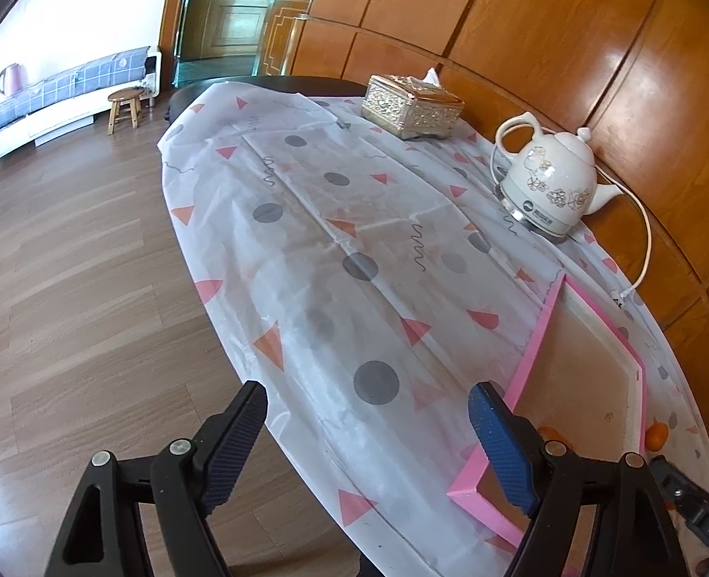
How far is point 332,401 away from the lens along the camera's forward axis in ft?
0.612

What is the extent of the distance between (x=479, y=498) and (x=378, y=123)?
566 millimetres

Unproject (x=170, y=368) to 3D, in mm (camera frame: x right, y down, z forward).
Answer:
(-450, 188, 626)

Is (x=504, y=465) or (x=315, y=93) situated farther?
(x=315, y=93)

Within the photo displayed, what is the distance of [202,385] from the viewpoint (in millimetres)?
628

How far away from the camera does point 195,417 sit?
57.7cm

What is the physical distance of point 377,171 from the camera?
15.04 inches

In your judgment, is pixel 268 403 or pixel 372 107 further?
pixel 372 107

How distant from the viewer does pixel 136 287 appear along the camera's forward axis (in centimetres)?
71.9

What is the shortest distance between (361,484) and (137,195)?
1.247 meters

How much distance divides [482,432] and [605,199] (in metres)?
0.493

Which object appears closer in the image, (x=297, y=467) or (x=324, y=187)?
(x=297, y=467)

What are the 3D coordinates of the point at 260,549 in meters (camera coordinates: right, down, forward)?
(-0.205, 0.535, 0.434)

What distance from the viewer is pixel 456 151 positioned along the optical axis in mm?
527

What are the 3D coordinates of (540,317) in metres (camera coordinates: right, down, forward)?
(0.193, 0.028, 0.274)

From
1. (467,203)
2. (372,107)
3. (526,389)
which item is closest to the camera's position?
(526,389)

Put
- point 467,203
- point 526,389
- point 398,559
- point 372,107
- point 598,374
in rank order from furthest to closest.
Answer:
point 372,107 > point 467,203 > point 598,374 > point 526,389 > point 398,559

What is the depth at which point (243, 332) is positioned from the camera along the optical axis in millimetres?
213

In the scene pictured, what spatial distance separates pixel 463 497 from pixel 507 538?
53 millimetres

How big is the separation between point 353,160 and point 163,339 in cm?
63.5

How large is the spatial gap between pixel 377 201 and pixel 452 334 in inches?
6.96

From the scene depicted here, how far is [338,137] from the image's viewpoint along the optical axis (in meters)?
0.422

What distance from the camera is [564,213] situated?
0.380m
